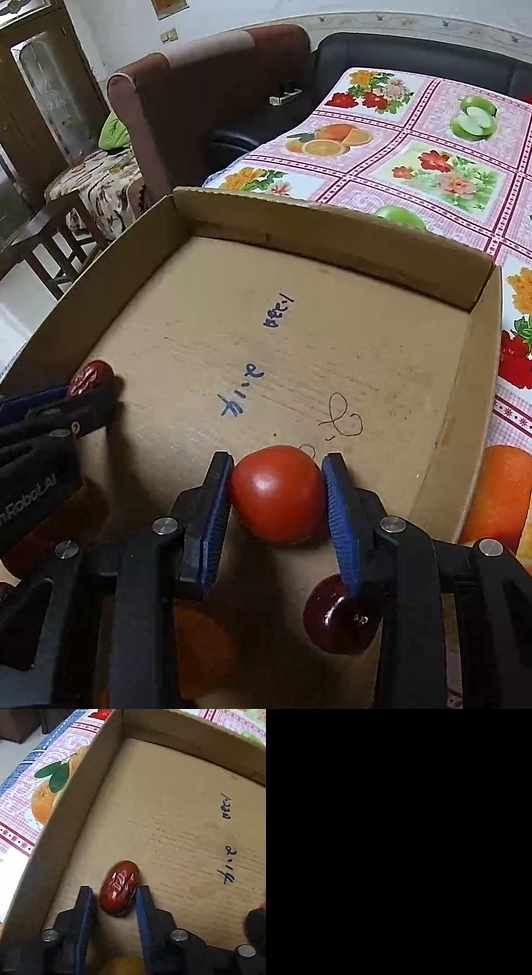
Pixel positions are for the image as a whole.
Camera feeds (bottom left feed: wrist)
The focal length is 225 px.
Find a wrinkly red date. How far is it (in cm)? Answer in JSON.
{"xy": [120, 893], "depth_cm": 11.2}
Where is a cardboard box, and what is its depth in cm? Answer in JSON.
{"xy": [162, 720], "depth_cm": 16.1}
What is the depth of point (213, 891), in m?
0.132
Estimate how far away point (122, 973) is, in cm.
9.4
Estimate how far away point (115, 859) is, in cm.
14.1
